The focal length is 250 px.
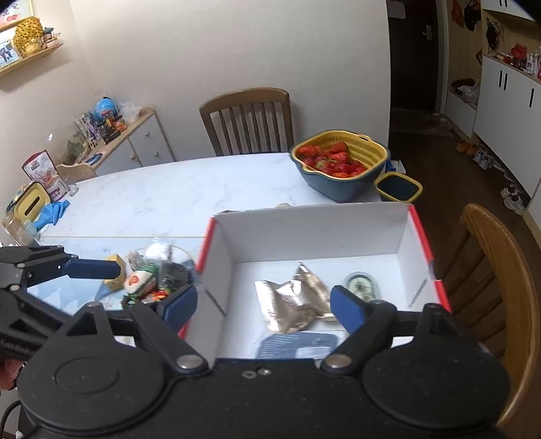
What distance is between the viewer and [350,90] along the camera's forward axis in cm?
106.4

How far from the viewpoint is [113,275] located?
21.3cm

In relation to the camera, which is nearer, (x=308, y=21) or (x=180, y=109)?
(x=308, y=21)

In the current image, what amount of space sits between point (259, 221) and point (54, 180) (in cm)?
97.1

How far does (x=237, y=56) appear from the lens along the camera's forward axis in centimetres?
100.5

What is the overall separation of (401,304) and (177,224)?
1.505 ft

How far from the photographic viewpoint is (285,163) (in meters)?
0.610

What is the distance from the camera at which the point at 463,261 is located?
1.045 meters

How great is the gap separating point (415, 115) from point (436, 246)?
6.075 feet

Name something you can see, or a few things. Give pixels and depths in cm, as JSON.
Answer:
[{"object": "pale green correction-tape dispenser", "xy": [360, 287], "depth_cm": 33.2}, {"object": "white cardboard box", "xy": [314, 233], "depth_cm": 36.1}, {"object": "blue-grey sachet", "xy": [298, 346], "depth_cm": 25.9}, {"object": "table", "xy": [176, 199], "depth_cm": 59.2}, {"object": "gold foil pouch", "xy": [291, 304], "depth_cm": 32.0}]

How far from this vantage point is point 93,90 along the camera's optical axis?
107.1cm

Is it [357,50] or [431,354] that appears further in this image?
[357,50]

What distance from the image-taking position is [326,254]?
0.390m

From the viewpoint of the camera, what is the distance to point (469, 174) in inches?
60.24

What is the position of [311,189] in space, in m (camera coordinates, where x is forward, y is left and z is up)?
(0.524, -0.096, 0.088)

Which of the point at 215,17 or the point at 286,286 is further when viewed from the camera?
the point at 215,17

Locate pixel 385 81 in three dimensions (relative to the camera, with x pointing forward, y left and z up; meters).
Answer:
(0.988, -0.594, 0.744)

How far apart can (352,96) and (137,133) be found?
1117 millimetres
